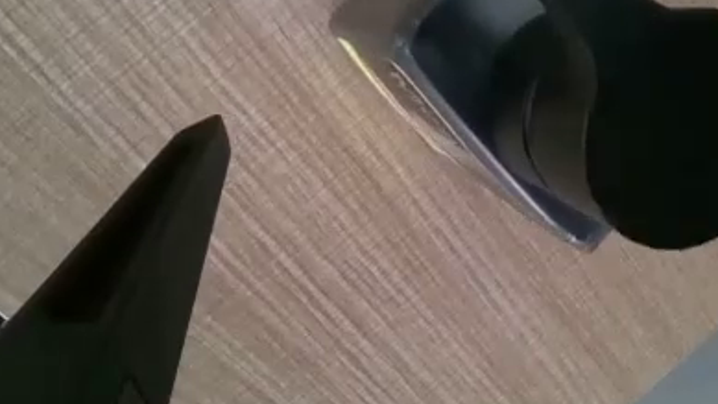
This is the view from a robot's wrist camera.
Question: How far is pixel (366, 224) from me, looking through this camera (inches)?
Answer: 7.8

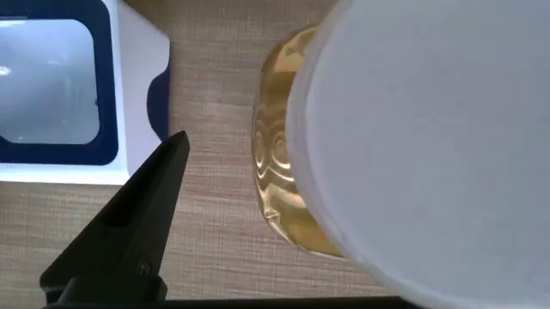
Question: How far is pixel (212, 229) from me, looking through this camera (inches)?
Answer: 7.5

